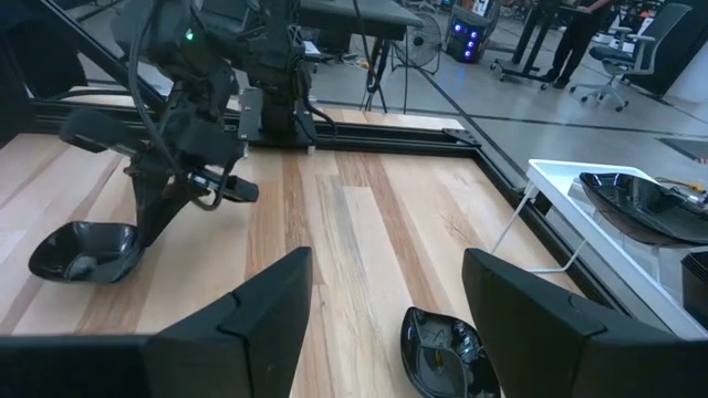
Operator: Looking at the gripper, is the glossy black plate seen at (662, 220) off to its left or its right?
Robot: right
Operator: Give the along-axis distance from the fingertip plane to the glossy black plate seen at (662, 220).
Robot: 17.3cm
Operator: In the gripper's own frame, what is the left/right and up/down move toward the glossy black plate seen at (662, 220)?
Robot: 24.1cm right; 6.2cm down
